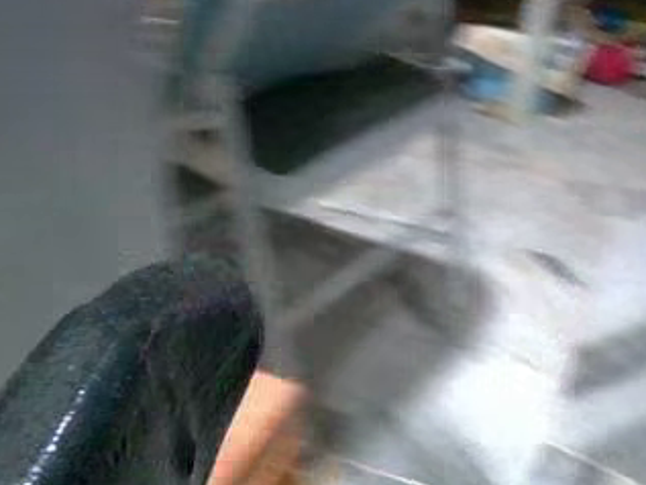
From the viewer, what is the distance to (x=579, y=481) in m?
1.023

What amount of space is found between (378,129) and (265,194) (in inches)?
6.57

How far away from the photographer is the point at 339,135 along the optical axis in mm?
943

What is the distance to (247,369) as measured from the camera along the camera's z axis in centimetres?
10.4

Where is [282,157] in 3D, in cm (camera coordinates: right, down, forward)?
(-4.1, -9.0, 89.7)

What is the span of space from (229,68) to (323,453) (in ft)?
1.624

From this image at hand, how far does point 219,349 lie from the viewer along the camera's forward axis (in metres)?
0.092

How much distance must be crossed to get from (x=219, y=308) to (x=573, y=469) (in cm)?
104.6

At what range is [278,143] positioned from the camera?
0.911m

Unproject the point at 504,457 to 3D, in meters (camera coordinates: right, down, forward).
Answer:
(0.237, 0.281, 1.052)

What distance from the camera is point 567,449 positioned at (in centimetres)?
106.6

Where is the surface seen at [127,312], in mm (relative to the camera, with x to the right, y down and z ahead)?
(-18, 6, 79)

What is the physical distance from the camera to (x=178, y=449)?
81 mm

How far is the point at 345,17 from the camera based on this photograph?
94.2 cm

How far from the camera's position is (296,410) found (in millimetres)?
907

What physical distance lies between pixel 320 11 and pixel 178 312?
85.3 cm

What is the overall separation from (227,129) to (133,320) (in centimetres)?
79.2
